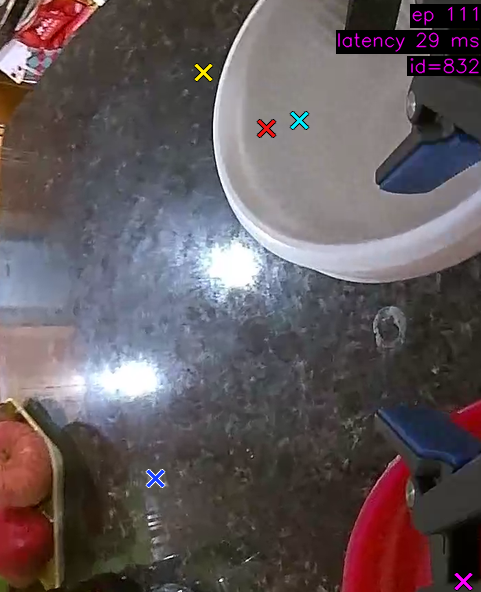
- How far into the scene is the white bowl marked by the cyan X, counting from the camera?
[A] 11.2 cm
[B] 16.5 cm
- B
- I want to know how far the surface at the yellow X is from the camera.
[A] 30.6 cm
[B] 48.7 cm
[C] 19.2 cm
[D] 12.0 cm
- A
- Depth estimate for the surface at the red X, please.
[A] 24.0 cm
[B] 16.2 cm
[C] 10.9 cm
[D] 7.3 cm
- B
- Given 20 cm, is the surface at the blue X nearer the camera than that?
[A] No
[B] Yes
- A
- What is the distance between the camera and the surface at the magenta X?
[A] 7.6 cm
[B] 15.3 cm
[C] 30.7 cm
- A
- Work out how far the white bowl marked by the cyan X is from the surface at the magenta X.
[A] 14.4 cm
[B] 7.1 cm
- A
